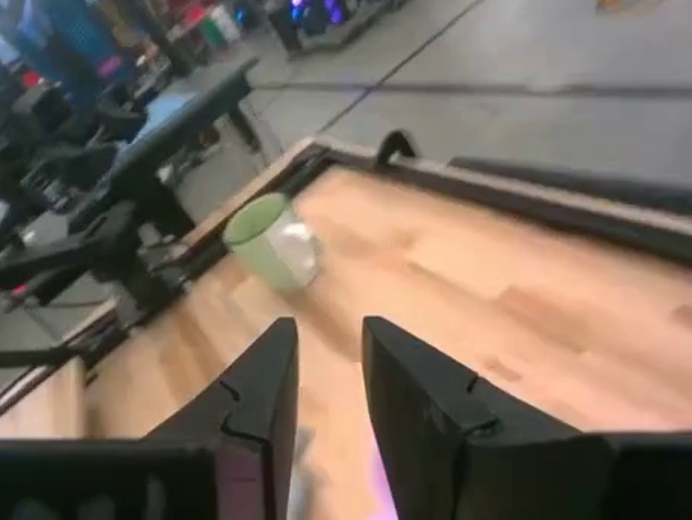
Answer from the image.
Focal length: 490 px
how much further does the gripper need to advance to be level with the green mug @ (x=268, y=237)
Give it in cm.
42.4
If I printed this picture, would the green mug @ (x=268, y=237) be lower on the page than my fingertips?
No
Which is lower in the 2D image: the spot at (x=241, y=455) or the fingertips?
The spot at (x=241, y=455)
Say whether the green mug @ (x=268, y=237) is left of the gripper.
Yes
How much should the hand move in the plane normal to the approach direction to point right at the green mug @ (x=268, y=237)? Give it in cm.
2.6 to the left / 12.5 down
